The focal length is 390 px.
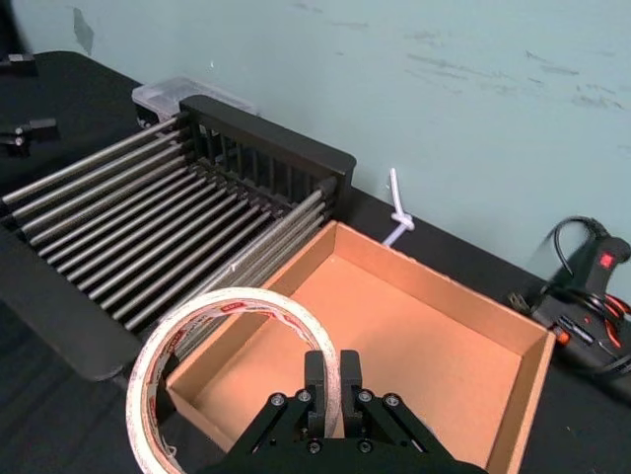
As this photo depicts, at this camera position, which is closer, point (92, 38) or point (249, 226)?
point (249, 226)

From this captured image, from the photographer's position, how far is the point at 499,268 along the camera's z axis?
388mm

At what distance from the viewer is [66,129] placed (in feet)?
1.735

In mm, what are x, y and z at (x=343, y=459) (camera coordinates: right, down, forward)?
(8, 64, 115)

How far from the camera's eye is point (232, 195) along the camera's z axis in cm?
42.3

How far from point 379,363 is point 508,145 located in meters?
0.222

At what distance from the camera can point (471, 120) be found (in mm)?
351

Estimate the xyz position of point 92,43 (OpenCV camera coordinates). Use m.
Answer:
(-0.400, -0.352, 0.682)

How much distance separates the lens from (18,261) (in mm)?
248

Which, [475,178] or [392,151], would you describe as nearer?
[475,178]

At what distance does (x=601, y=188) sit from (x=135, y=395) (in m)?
0.366

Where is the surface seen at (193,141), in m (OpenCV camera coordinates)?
(-0.141, -0.114, 0.439)

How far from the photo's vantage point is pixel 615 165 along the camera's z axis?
304mm

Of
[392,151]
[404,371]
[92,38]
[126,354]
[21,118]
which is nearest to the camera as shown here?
[126,354]

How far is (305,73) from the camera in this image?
0.434 meters

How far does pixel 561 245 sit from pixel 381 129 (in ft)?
0.689

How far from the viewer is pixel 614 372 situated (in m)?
0.286

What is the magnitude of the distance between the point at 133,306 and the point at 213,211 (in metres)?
0.128

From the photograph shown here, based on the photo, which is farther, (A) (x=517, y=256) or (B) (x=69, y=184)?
(A) (x=517, y=256)

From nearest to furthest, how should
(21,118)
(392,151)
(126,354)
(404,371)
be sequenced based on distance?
(126,354) < (404,371) < (392,151) < (21,118)

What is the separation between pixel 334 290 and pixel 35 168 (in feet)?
1.294

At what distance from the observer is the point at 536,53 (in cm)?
29.5

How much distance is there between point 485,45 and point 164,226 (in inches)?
13.19
